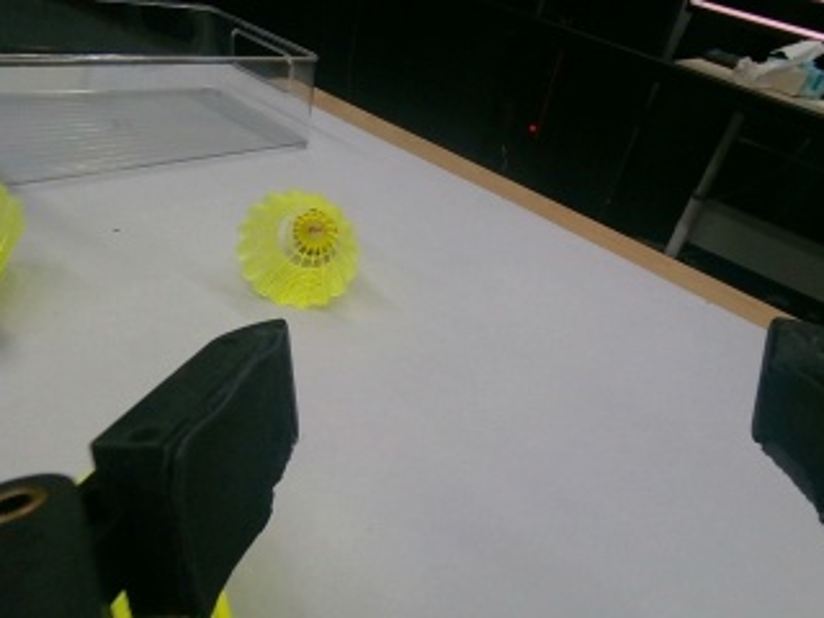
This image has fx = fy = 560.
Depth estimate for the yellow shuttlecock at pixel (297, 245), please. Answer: About 30.4 cm.
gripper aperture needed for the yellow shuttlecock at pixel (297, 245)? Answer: About 6.2 cm.
